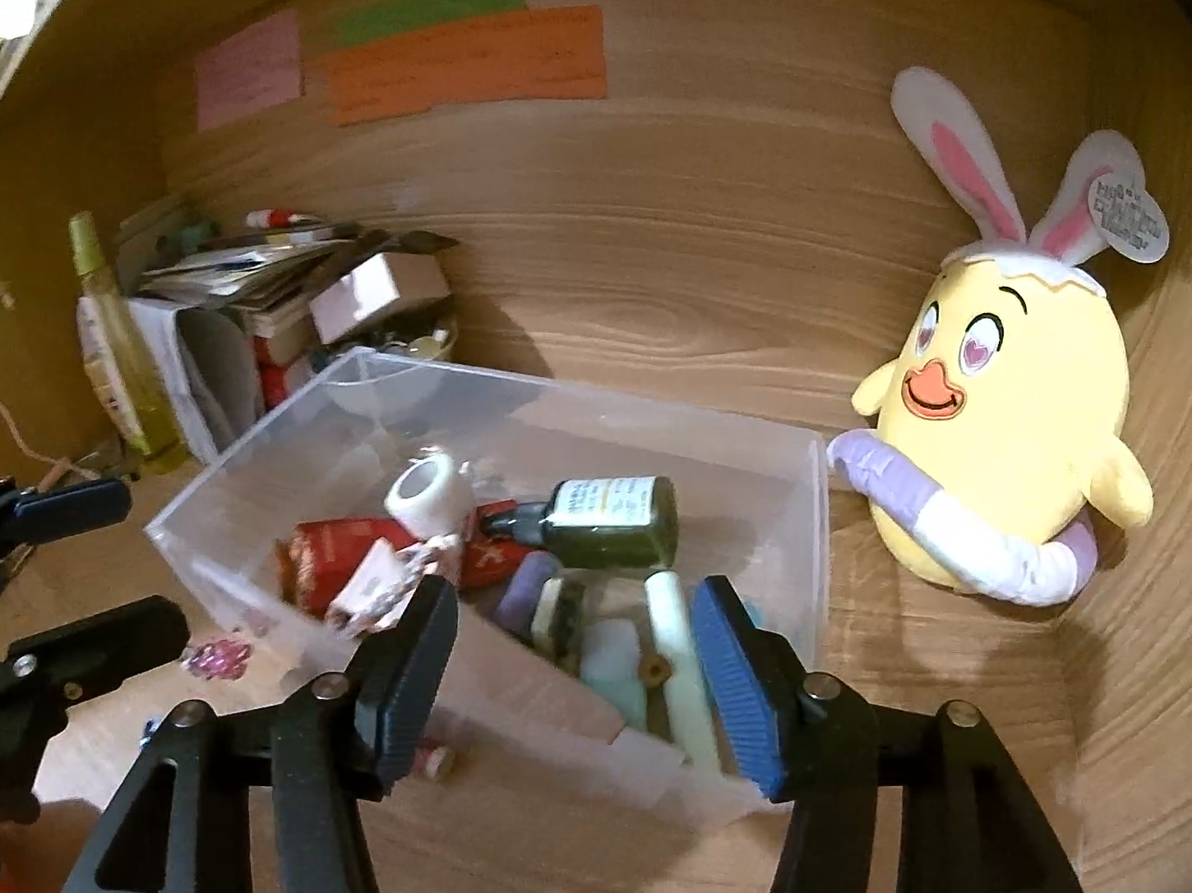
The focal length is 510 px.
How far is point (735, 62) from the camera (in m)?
0.21
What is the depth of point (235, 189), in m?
0.34
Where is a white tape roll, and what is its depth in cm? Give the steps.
Location: (431, 500)
Edges: (409, 531), (458, 472)
Size in the image = sqrt((458 - 409)^2 + (531 - 472)^2) = 77 px
Actual size ≈ 3.7 cm
Distance = focal length * actual size / size in the image = 510 * 3.7 / 77 = 24.5 cm
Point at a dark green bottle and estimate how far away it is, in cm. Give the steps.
Location: (601, 523)
Edges: (578, 479), (580, 568)
Size in the image = sqrt((580 - 578)^2 + (568 - 479)^2) = 89 px
Actual size ≈ 3.9 cm
Distance = focal length * actual size / size in the image = 510 * 3.9 / 89 = 22.3 cm
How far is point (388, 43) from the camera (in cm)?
24.5
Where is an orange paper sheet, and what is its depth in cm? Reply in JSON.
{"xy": [523, 52], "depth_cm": 23.7}
